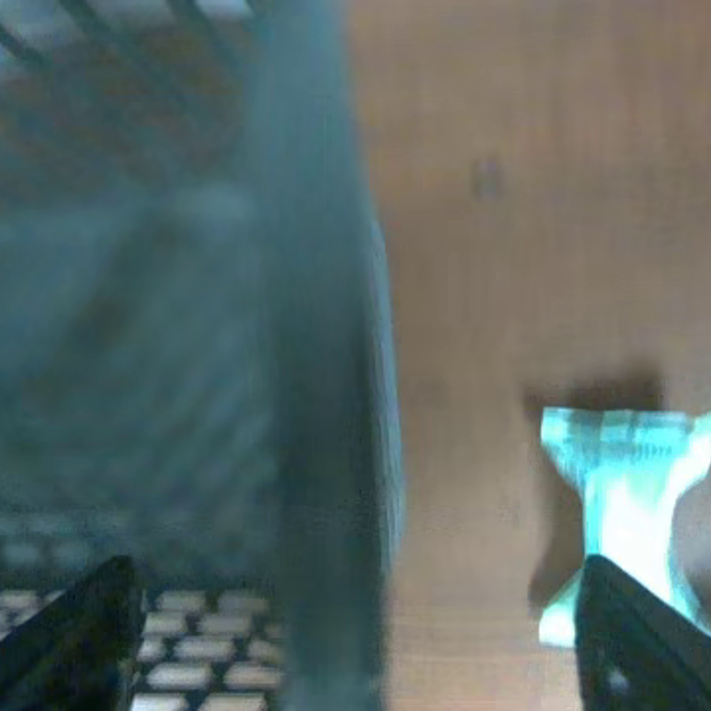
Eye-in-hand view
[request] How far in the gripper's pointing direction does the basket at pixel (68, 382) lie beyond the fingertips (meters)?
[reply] Close to 0.262 m.
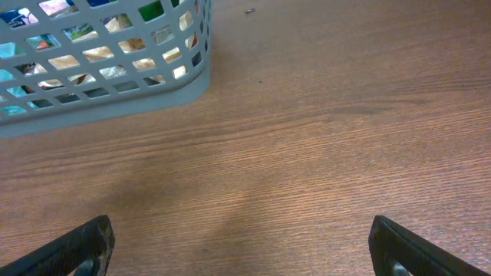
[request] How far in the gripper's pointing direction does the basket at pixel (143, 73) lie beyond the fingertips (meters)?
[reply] Close to 0.200 m.
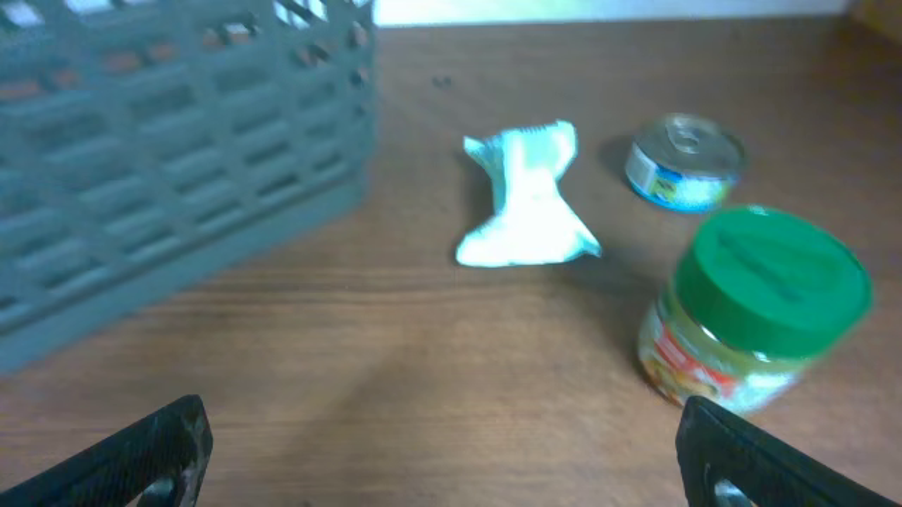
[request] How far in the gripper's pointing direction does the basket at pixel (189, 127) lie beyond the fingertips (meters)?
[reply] Close to 0.145 m.
